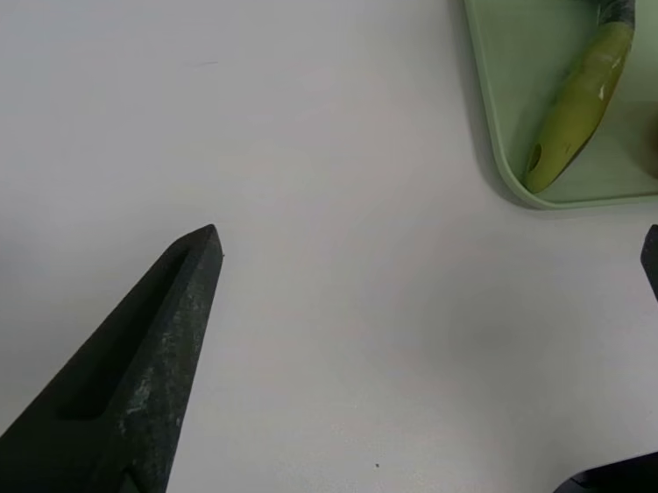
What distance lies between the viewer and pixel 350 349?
0.280m

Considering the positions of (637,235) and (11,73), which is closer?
(11,73)

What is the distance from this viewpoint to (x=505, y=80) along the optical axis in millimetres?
325

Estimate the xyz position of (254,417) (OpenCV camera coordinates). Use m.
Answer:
(-0.034, 0.080, 0.266)

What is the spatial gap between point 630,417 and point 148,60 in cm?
32.1

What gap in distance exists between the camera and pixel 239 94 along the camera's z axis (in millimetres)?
296

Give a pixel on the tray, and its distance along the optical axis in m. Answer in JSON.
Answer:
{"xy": [499, 79], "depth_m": 0.324}

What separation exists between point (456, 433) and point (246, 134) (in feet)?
0.610

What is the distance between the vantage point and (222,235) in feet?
0.919

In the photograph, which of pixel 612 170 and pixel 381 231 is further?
pixel 612 170

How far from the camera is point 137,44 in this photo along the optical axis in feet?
0.956

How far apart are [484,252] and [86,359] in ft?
0.817

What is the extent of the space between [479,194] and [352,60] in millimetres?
102

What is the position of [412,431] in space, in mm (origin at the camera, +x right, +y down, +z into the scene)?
(42, 92, 278)

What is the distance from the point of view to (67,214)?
0.270 meters

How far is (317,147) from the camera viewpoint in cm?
29.8

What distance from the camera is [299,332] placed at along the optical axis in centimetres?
27.8

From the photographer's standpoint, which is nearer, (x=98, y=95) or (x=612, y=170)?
(x=98, y=95)
